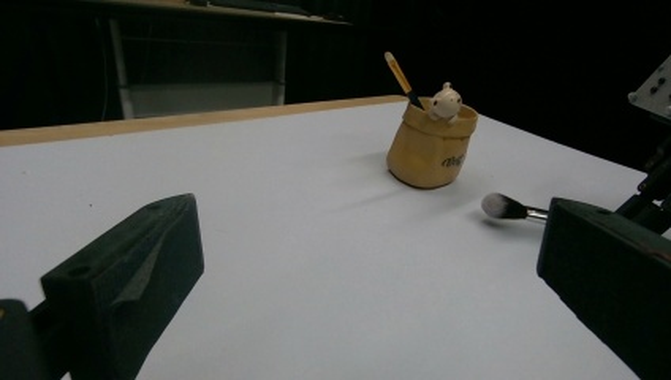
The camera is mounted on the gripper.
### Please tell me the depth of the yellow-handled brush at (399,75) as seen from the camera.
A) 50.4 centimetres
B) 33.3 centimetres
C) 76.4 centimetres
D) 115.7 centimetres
B

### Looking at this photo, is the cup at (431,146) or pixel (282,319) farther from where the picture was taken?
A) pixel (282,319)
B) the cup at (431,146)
B

